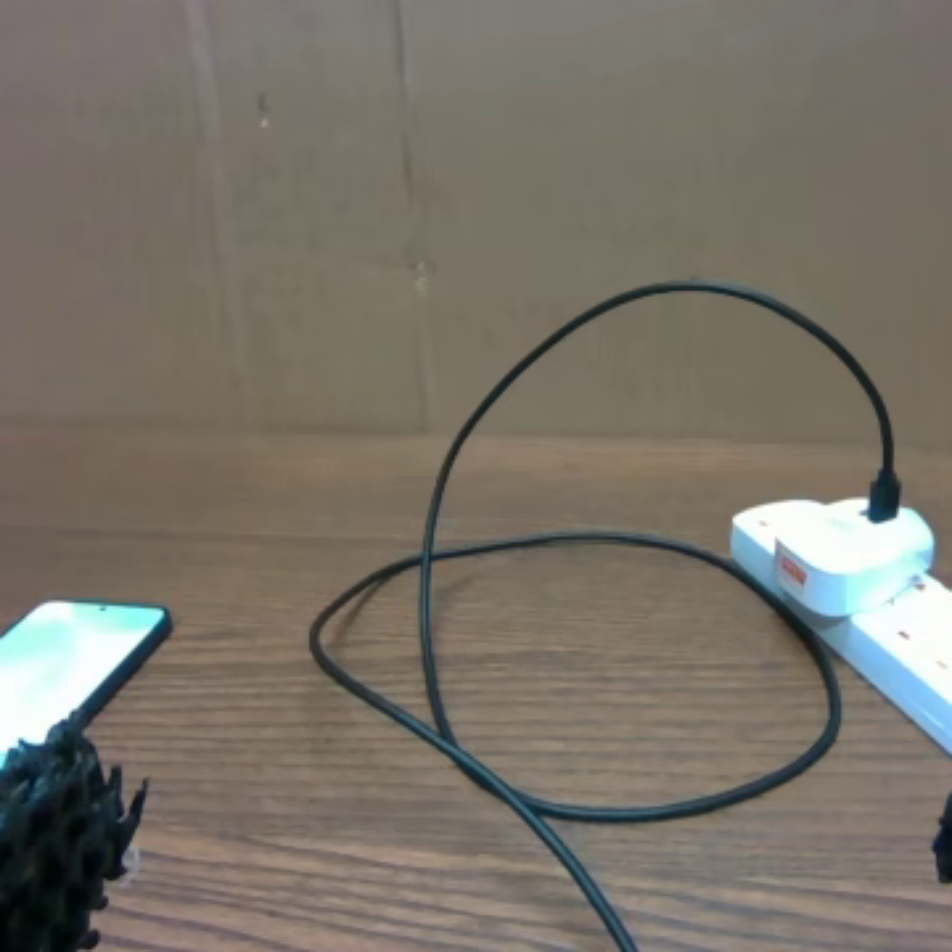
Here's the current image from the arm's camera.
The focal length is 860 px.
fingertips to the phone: 38.9 cm
